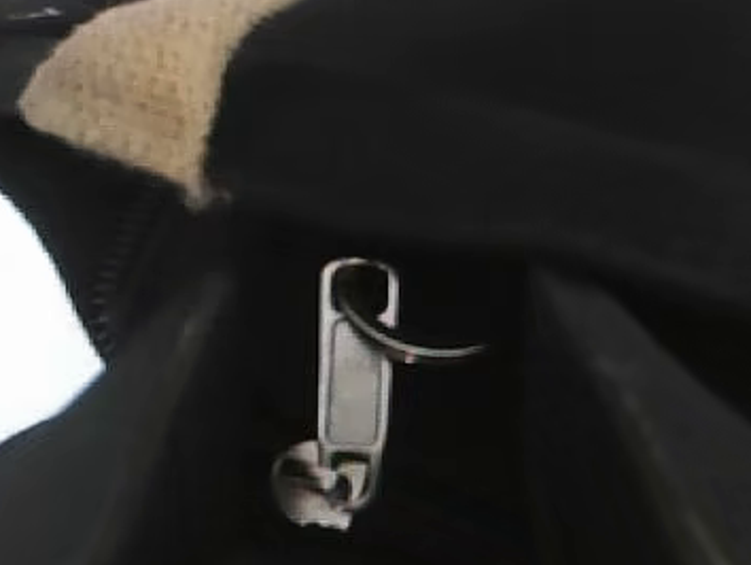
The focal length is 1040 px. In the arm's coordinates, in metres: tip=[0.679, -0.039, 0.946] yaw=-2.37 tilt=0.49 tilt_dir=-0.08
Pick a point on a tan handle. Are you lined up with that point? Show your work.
Tan handle: at (130, 83)
Where the gripper would land: (578, 190)
Gap right in the image ≈ -0.027 m
Gap up in the image ≈ 0.031 m
Image right, in the arm's axes = (cos(yaw), sin(yaw)) = (cos(-2.37), sin(-2.37)) = (-0.717, -0.697)
Image up, in the arm's axes = (-sin(yaw), cos(yaw)) = (0.697, -0.717)
Move = gap right × image right + gap up × image up = -0.027 × (-0.717, -0.697) + 0.031 × (0.697, -0.717) = (0.041, -0.003) m
Goal = tip + move = (0.679, -0.039) + (0.041, -0.003) = (0.720, -0.042) m
Length of the move = √(0.041² + (-0.003)²) = 0.041 m
Lined up (within 0.02 m)? 0.041 ≥ 0.02, so no
